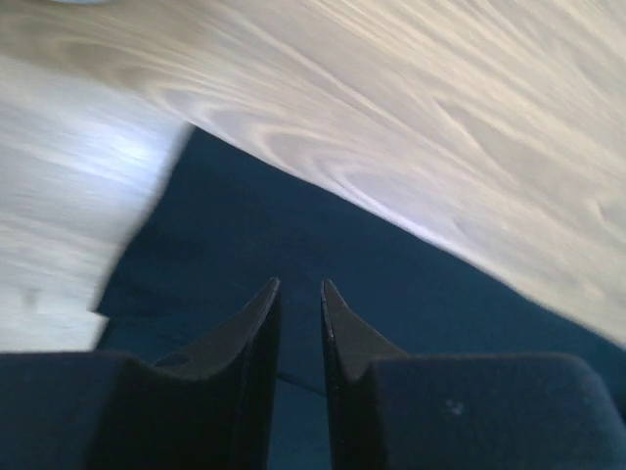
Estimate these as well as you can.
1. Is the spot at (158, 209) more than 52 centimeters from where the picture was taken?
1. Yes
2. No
2
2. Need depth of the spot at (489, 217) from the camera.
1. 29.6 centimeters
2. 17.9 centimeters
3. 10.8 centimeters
1
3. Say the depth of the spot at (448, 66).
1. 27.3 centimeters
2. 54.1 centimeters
1
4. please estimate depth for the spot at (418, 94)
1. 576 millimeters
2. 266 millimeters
2
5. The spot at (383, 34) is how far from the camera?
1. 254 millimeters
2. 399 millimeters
1
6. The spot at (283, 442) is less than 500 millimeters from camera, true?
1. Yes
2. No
1
